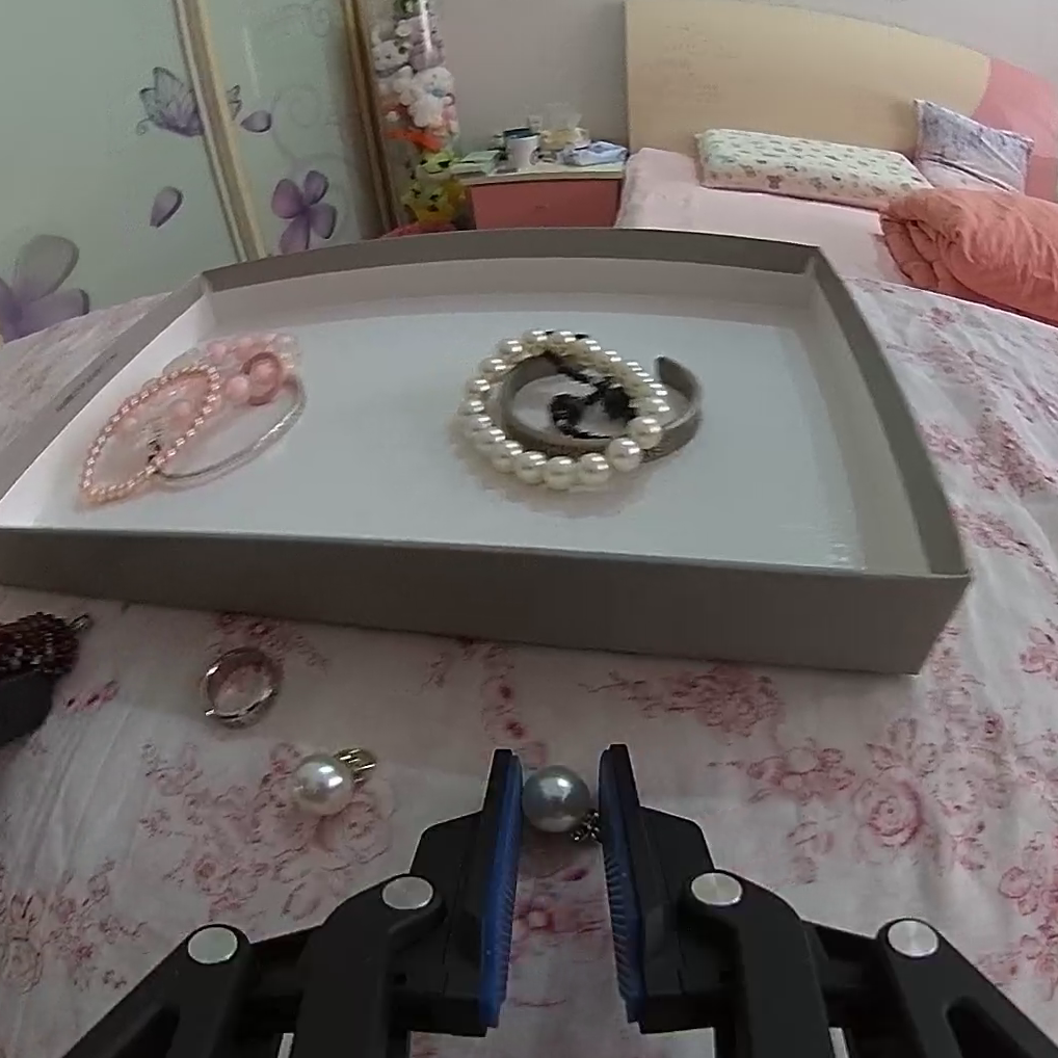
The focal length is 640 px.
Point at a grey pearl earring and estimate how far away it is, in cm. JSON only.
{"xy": [556, 793], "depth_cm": 12.0}
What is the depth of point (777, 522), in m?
0.17
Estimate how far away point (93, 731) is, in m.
0.14
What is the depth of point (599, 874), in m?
0.12
